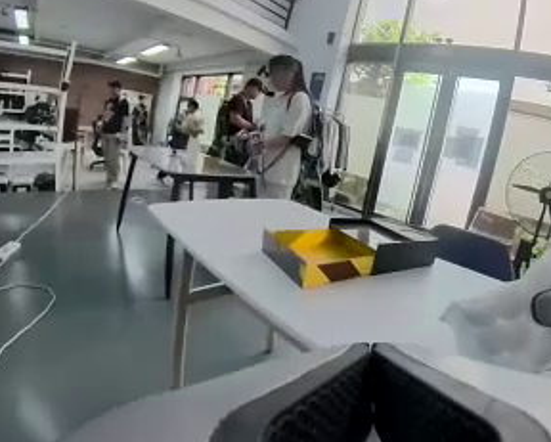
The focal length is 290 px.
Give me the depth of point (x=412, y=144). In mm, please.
I'd say 3624 mm.
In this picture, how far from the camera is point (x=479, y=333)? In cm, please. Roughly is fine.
About 16 cm from the camera.
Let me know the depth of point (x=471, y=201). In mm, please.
Somewhere near 3088 mm.
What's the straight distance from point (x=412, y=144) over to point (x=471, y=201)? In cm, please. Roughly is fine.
The distance is about 117 cm.
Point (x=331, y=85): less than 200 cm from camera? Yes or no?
no
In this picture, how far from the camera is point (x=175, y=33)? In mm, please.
Somewhere near 4601 mm.
